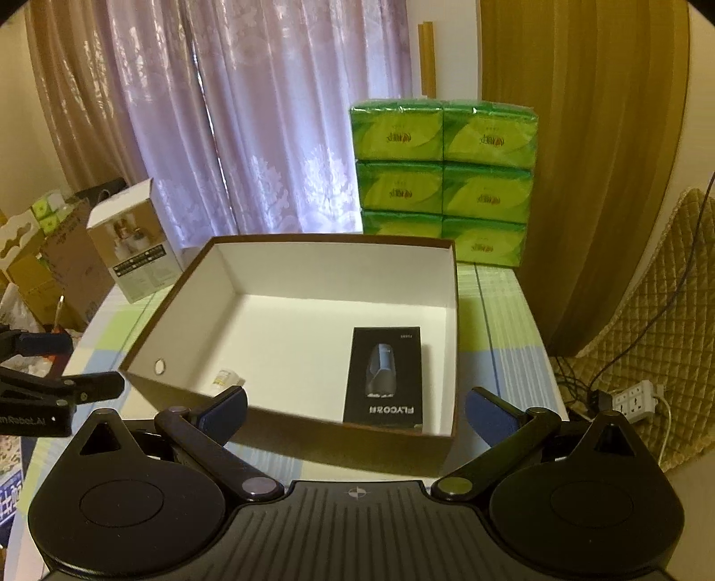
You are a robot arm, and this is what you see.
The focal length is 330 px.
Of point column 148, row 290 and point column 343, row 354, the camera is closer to point column 343, row 354.
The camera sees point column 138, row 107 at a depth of 1051 mm.
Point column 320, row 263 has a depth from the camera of 451 mm.
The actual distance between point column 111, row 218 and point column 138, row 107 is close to 1118 mm.
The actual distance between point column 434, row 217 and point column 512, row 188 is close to 130 mm.
